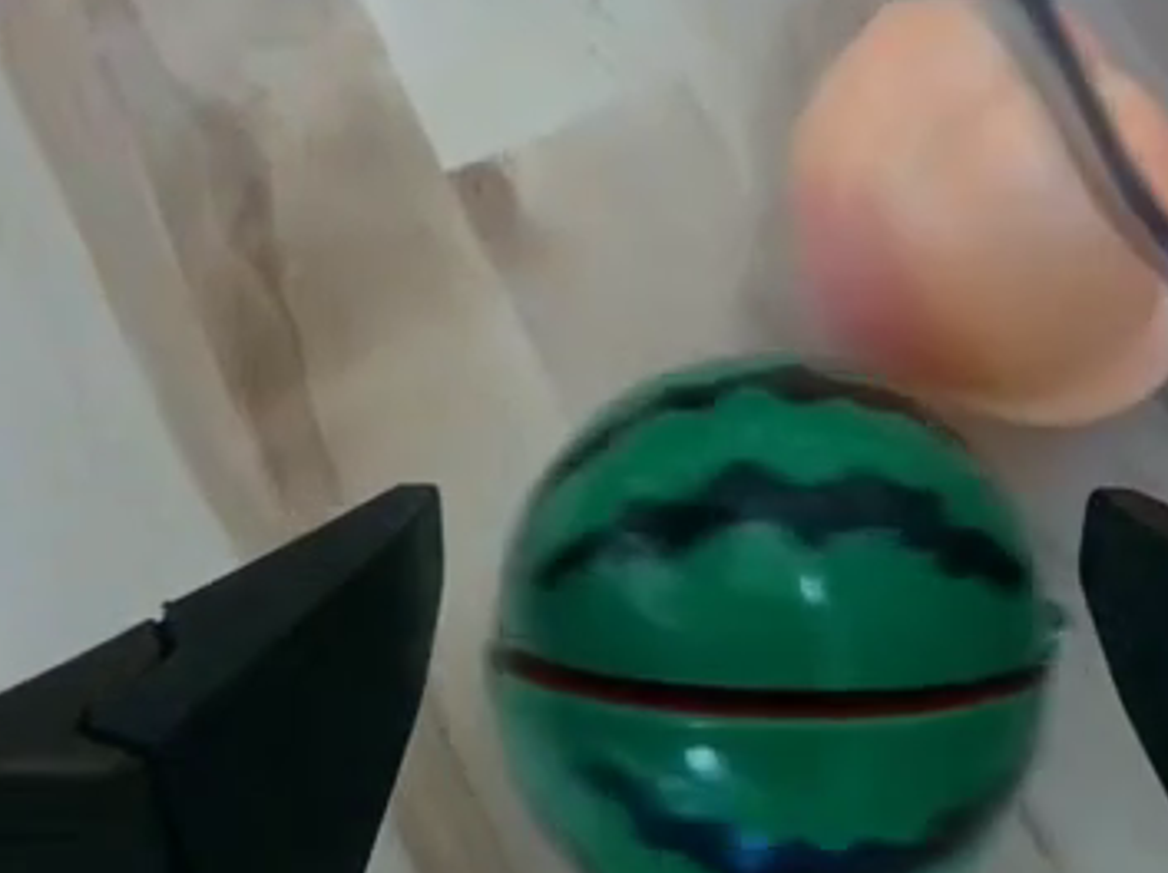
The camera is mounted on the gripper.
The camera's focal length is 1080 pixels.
**Question:** Moving the peach-coloured fruit seen at x=994, y=203 toward the striped dark-green melon: up or down, as seen in the picture?
**Answer:** down

**Question:** In comparison with the striped dark-green melon, is the peach-coloured fruit seen at x=994, y=203 positioned left or right in the photo?
**Answer:** right

**Question:** Do you think the peach-coloured fruit seen at x=994, y=203 is too wide for the gripper fingers if they open to 50 mm? (Y/N)
**Answer:** N.

